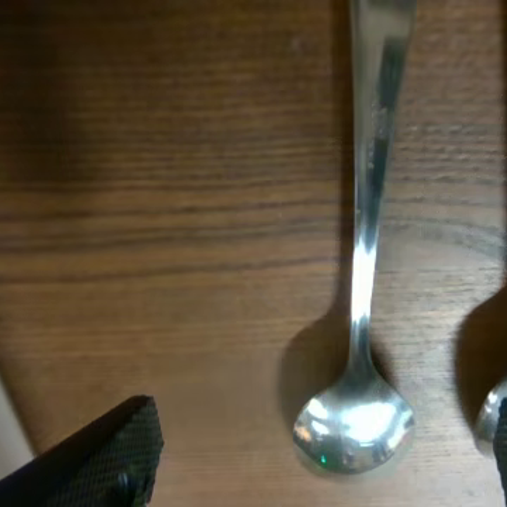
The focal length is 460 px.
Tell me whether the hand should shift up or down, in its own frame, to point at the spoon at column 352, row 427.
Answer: down
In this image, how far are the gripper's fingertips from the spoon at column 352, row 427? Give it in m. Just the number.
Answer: 0.07
